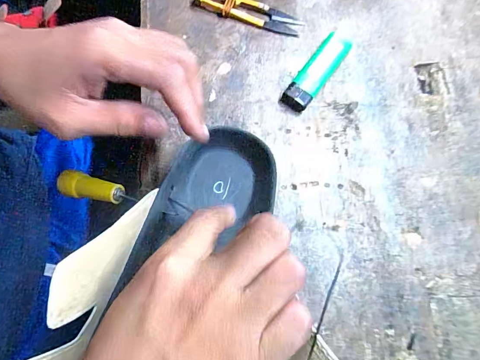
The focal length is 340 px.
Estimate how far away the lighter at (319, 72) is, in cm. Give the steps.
Edges: (343, 38), (288, 108)
Physical size ≈ 7.8 cm
Size in the image = √((343 - 288)² + (108 - 38)²) = 89 px
Depth = focal length × physical size / size in the image = 340 × 7.8 / 89 = 29.8 cm
